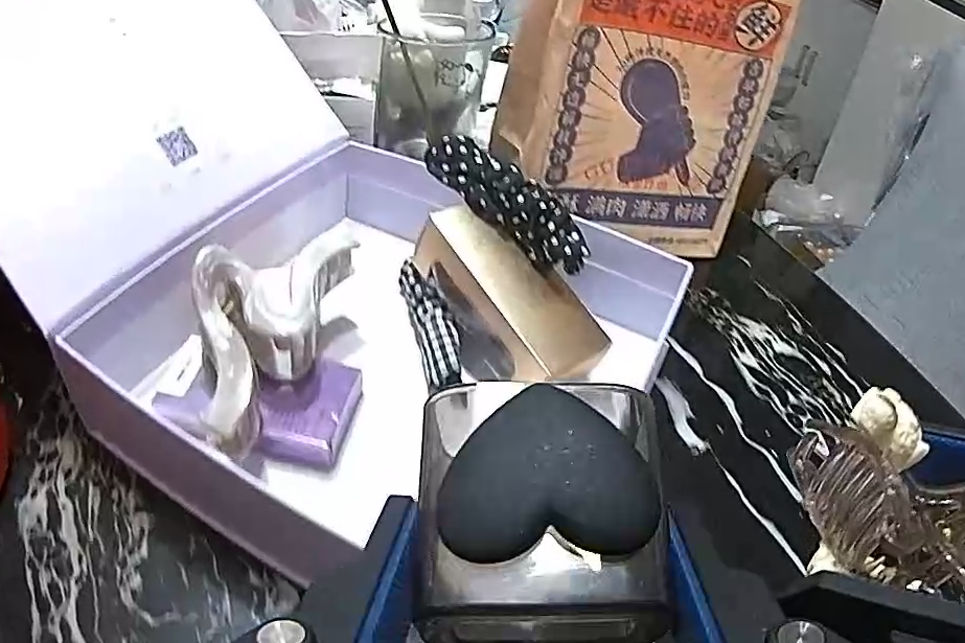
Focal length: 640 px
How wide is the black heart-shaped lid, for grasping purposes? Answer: ~33 millimeters
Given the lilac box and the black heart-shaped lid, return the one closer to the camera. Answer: the black heart-shaped lid
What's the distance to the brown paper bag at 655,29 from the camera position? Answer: ~326 millimeters
